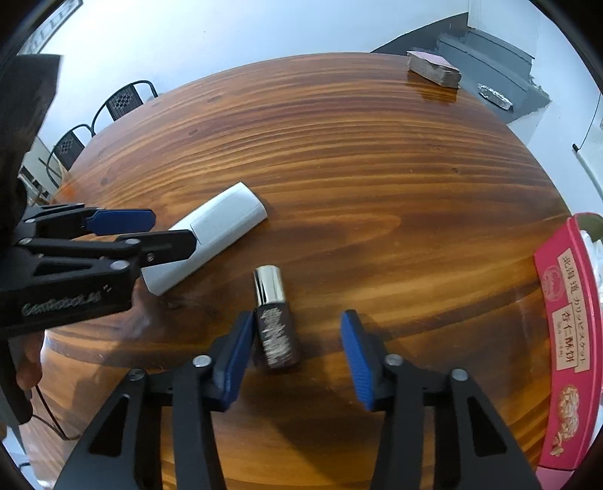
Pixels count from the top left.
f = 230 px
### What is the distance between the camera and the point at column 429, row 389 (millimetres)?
63

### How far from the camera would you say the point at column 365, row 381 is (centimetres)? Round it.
7

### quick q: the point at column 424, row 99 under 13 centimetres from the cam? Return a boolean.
false

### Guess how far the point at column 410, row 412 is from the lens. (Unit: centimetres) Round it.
5

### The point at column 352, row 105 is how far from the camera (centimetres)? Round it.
24

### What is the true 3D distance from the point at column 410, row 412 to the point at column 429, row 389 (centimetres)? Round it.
2

